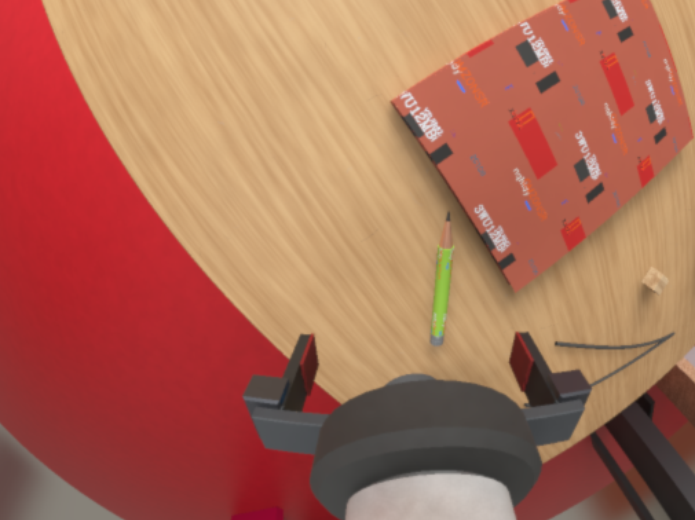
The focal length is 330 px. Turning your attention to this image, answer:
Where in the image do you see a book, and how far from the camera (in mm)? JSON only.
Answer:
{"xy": [553, 123], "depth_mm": 167}

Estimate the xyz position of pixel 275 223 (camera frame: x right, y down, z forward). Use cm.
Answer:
(-4.6, -2.3, 20.7)

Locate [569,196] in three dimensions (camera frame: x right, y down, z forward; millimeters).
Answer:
(151, -43, 188)

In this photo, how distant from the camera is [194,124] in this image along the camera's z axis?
178 millimetres

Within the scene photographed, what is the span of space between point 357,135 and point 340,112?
0.017 m

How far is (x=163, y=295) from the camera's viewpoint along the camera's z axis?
1.100m

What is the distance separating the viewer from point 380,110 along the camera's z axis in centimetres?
17.8

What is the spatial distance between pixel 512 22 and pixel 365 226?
0.544ft

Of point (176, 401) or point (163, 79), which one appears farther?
point (176, 401)

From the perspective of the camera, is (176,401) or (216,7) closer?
(216,7)

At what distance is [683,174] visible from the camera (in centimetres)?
18.8

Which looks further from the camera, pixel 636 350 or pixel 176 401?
pixel 176 401

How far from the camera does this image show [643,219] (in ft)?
0.685

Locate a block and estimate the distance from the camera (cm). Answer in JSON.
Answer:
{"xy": [655, 281], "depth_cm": 22.1}

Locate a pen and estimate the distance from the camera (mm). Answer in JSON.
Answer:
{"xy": [442, 285], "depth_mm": 217}

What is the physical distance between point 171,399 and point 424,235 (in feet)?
5.278

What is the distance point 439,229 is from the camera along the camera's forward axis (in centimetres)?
21.0

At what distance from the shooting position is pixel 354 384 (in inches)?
10.60

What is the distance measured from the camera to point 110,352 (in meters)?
1.233
